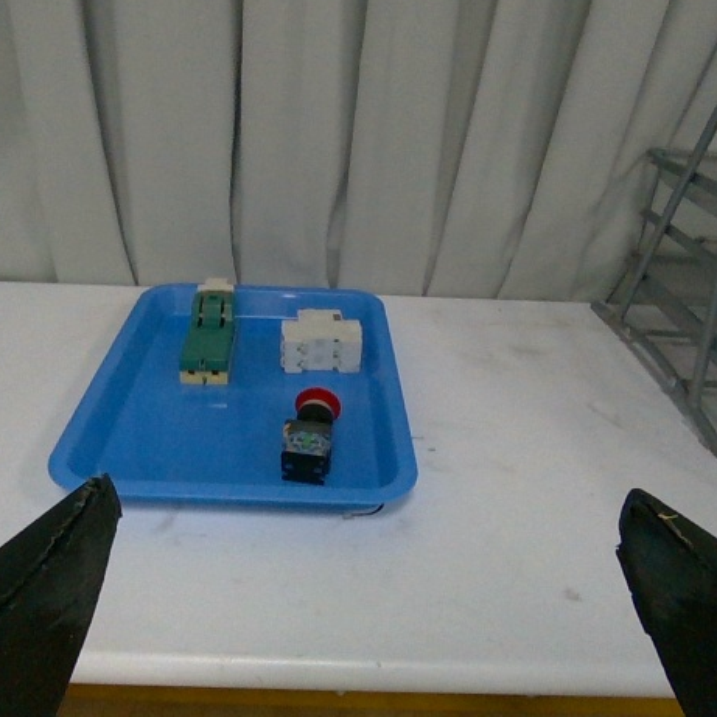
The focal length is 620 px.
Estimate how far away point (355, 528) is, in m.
0.439
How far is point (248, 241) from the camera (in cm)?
70.8
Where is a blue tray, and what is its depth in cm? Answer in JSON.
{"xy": [173, 440], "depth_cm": 51.3}
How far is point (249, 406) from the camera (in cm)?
55.7
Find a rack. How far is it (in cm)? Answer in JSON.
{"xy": [710, 308], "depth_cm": 52.8}
